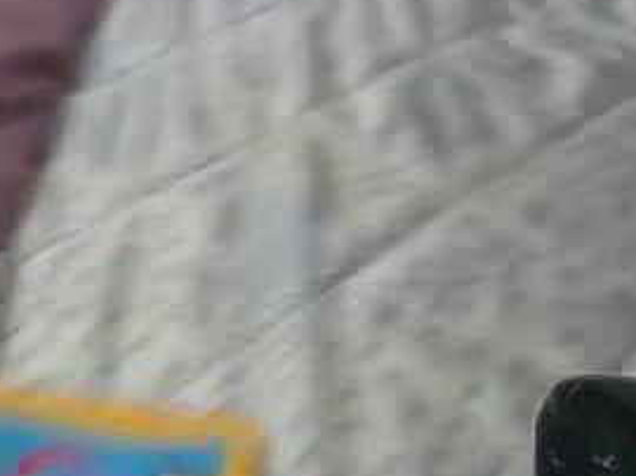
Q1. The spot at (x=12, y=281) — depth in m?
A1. 0.377m

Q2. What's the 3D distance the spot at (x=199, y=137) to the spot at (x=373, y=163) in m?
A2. 0.084m

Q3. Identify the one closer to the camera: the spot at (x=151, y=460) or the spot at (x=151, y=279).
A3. the spot at (x=151, y=460)

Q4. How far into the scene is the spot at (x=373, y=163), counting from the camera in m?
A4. 0.456m

